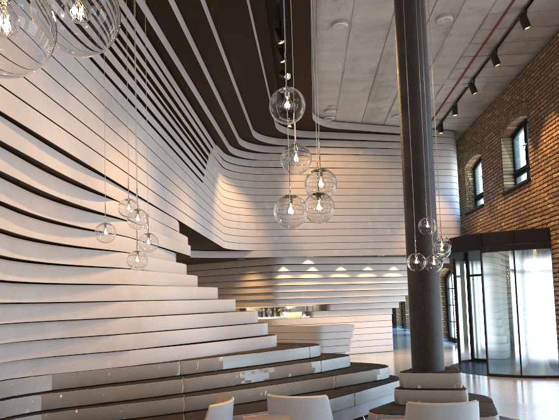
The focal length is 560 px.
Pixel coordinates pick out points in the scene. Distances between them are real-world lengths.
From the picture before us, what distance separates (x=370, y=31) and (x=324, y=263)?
6644mm

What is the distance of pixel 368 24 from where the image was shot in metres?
9.63

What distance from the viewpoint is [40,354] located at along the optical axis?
17.6 ft

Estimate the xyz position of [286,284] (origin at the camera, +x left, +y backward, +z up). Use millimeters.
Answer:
(-185, -14677, -1988)

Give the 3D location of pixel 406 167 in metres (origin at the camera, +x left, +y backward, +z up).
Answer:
(-1.51, -6.70, 0.50)

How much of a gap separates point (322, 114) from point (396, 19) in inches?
274

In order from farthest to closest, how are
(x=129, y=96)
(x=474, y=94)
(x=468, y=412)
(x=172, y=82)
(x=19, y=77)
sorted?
(x=474, y=94) → (x=172, y=82) → (x=129, y=96) → (x=468, y=412) → (x=19, y=77)

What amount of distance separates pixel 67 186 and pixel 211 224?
22.0 ft

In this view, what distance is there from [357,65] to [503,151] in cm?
429

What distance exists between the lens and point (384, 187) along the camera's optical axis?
592 inches

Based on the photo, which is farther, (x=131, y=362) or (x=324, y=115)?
(x=324, y=115)

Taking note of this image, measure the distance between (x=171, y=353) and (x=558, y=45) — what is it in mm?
8524

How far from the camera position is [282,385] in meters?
6.72

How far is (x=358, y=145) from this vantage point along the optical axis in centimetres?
1500

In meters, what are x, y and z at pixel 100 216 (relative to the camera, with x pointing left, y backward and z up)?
(1.85, -5.76, -0.07)

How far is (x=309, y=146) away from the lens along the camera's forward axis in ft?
48.5

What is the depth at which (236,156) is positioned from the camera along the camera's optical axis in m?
14.1

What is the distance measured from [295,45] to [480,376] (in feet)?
23.0

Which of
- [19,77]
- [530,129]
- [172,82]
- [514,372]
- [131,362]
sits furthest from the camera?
[530,129]

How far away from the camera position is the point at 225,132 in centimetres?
1274

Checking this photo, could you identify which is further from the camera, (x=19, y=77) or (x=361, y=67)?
(x=361, y=67)

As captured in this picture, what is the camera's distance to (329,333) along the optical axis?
14167mm

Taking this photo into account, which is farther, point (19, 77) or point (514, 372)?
point (514, 372)
